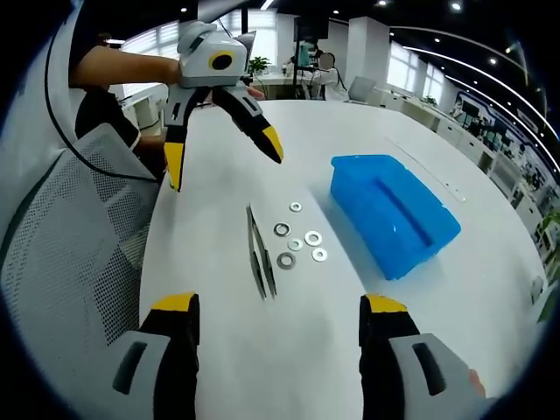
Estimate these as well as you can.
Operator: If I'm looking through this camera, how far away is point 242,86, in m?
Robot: 0.201 m
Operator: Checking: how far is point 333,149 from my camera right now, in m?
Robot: 0.359 m
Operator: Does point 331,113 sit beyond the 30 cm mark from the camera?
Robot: yes
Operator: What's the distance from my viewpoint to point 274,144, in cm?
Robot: 21.4 cm
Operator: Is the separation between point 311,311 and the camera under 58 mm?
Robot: no
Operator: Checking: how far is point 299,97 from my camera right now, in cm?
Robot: 206.4 cm
